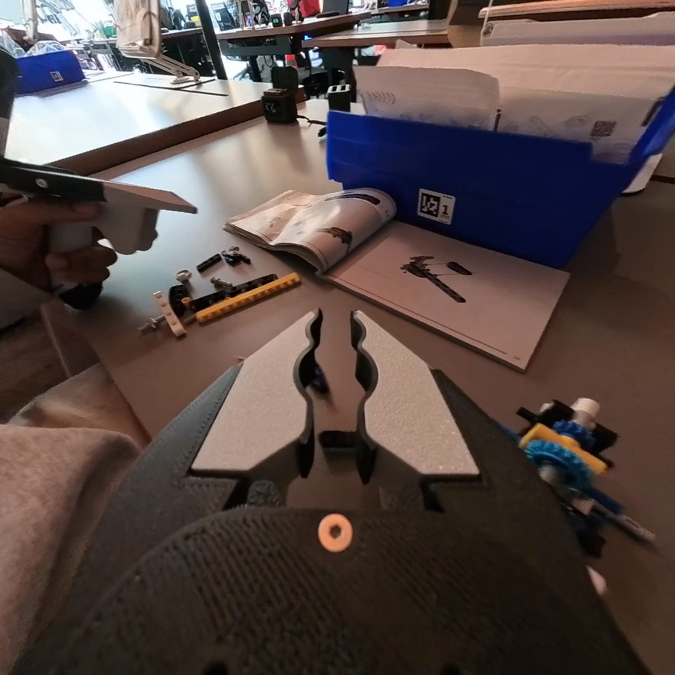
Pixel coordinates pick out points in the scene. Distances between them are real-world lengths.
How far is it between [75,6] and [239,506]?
253.00 inches

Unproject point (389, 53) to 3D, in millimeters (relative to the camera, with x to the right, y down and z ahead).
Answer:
(49, -272, 271)

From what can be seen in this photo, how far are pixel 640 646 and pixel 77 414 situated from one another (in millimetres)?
354

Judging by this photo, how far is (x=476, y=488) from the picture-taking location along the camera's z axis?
6.1 cm

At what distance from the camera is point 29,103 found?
1044mm

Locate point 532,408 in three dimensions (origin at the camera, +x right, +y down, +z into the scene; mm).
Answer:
(125, 46, 182)

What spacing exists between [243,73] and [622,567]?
261.34 inches

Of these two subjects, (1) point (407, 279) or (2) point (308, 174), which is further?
(2) point (308, 174)

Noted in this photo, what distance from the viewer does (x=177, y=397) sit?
211mm

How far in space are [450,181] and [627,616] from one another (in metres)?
0.305

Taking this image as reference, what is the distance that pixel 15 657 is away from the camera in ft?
0.350

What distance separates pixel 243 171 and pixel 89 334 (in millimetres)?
374

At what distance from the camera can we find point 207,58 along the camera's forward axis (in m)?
3.568

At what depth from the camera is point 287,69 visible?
2.061 ft

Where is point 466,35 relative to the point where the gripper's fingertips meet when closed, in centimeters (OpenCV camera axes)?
(15.9, -35.7, 19.6)

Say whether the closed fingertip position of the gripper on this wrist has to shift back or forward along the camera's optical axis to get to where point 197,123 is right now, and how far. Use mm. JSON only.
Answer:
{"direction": "forward", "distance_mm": 504}

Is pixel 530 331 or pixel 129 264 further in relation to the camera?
pixel 129 264

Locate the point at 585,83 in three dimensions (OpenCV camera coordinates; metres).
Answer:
(0.154, -0.157, 0.175)

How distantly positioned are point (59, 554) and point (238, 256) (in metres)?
0.266

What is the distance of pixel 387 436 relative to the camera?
2.83 inches

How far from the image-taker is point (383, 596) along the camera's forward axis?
0.043m

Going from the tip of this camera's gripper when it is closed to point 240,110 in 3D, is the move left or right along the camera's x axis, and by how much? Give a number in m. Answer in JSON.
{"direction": "left", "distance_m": 0.243}

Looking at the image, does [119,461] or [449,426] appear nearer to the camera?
[449,426]

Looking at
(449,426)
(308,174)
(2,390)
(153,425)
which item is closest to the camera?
(449,426)

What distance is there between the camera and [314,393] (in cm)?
20.3

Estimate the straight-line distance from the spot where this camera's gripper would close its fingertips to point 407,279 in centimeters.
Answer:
14.0

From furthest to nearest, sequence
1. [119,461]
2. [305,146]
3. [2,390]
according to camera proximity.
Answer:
1. [2,390]
2. [305,146]
3. [119,461]
